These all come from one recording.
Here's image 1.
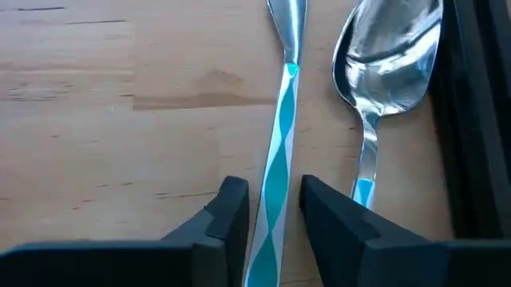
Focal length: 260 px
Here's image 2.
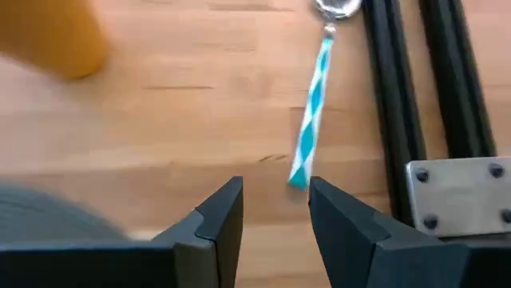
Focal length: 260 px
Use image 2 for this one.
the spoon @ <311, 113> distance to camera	0.21 m
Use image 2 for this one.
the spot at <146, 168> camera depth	0.19 m
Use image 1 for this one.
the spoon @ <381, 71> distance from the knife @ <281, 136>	0.05 m
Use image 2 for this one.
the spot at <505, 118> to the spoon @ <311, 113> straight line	0.17 m
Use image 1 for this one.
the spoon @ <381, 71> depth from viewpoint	0.11 m
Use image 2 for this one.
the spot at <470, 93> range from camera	0.20 m
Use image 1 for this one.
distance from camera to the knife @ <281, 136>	0.11 m
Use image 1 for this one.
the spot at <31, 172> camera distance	0.11 m
